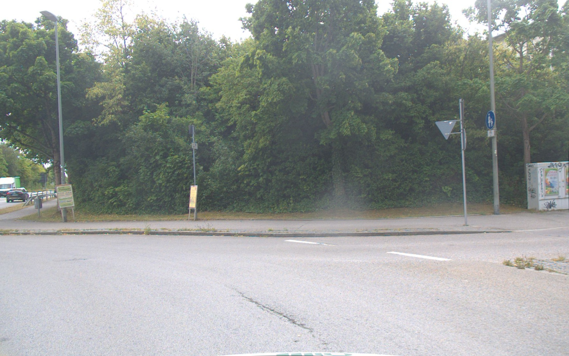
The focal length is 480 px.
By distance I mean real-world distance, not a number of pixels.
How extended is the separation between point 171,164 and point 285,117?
5525 mm

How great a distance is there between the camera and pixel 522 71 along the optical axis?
17.8 metres

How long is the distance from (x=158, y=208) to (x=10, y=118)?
36.5 feet

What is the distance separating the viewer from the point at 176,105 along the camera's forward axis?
2295cm

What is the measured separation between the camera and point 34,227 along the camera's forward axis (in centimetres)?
1848

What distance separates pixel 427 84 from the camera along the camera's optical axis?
1840 centimetres

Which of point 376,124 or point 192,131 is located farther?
point 192,131

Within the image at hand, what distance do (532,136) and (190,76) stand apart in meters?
15.9

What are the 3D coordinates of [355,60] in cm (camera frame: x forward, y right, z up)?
(1490, 205, 340)

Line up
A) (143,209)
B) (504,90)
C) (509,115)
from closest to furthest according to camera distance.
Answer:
(504,90) → (509,115) → (143,209)

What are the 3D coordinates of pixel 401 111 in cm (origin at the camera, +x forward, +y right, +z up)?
(1877, 439, 239)

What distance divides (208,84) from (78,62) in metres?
7.13

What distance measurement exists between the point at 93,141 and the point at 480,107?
18.1m

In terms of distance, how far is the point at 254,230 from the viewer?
13.7 meters

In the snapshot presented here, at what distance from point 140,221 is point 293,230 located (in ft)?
24.6

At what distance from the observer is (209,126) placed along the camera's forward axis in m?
21.0

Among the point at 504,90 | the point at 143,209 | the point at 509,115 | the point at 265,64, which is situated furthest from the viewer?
the point at 143,209

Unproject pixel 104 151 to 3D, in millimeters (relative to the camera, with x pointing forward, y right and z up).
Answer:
(24660, -9529, 1152)

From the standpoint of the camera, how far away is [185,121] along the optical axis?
66.7ft

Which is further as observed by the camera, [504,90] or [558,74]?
[558,74]

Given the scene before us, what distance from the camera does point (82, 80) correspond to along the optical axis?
24103 millimetres

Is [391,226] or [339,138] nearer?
[391,226]

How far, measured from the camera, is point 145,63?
23710 millimetres
